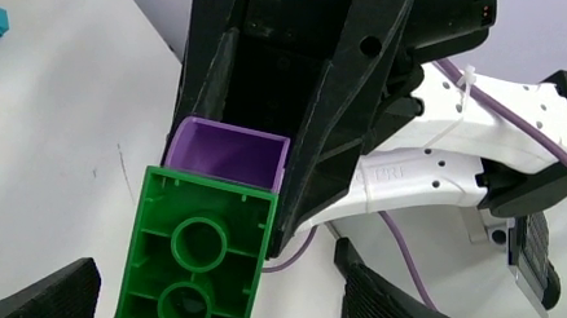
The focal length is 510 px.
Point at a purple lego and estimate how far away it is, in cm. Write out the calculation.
Location: (219, 150)
Edges: (172, 139), (283, 165)
Size in the image = sqrt((283 - 172)^2 + (165 - 139)^2) = 114 px
Physical size: about 3.3 cm
Distance = focal length * physical size / size in the image = 510 * 3.3 / 114 = 14.8 cm
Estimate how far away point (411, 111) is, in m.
0.349
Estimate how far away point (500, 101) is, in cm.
38.7
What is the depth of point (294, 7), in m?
0.189
